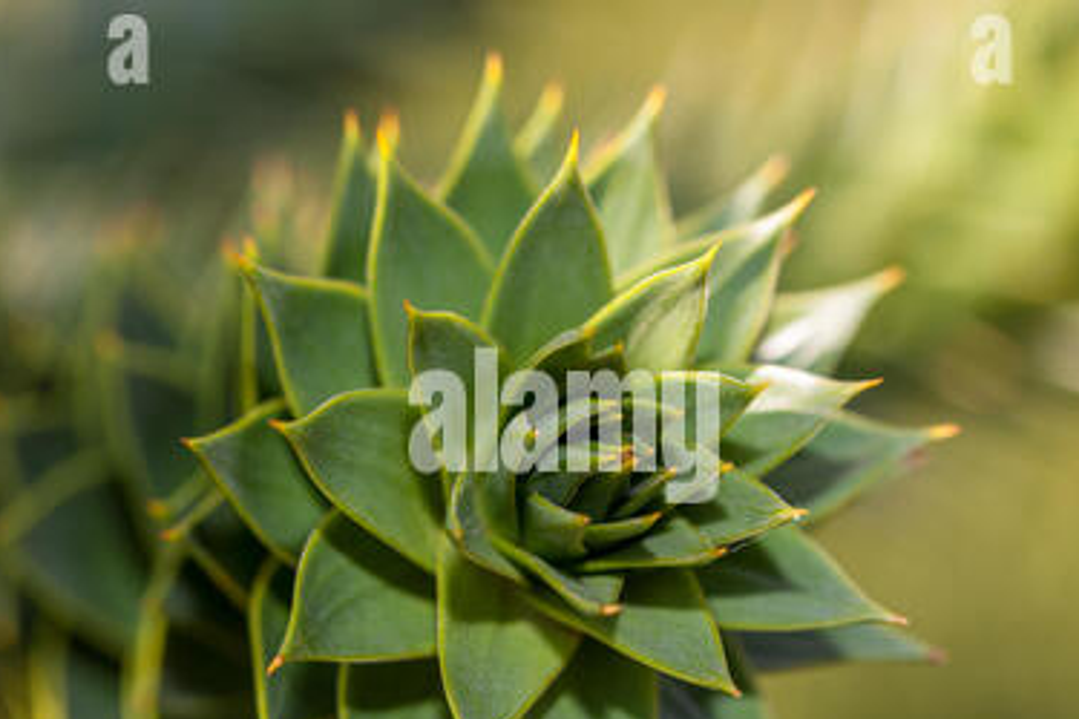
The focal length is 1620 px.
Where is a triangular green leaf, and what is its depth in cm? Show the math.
Pixel: (418, 266)
Endpoints: (387, 145), (401, 383)
Size in the image = √((401 - 387)² + (383 - 145)²) = 238 px
True size ≈ 3.6 cm
Depth = focal length × true size / size in the image = 1620 × 3.6 / 238 = 24.5 cm
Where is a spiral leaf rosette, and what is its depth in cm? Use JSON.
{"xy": [591, 501], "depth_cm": 23.2}
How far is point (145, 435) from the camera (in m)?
0.279
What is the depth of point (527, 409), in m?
0.236
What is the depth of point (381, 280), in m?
0.244
